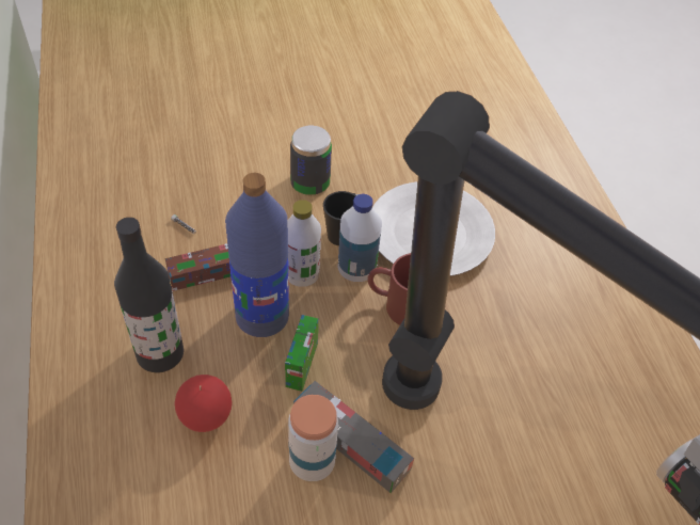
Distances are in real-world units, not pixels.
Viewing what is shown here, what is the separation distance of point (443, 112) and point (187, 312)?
636 millimetres

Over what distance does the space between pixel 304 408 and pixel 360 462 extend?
0.484 feet

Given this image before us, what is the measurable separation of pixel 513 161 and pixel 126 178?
0.876m

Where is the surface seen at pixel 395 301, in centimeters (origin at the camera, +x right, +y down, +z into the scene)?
(7.1, 6.2, 124.1)

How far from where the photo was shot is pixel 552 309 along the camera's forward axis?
1311 mm

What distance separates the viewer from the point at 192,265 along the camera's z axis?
1.279 metres

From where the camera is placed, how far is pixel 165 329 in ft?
3.674

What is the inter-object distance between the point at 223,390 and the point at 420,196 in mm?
434

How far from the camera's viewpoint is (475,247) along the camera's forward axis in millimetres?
1374

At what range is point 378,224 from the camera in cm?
124.6

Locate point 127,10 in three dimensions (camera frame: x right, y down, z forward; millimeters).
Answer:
(-520, -591, 1795)

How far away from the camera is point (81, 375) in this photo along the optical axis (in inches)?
46.57

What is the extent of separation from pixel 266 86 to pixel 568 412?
90.0cm

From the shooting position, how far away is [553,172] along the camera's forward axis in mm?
1518

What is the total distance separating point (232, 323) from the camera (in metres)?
1.258

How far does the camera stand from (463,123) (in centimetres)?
79.8

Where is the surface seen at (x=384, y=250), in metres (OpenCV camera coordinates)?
(0.059, -0.021, 1.350)
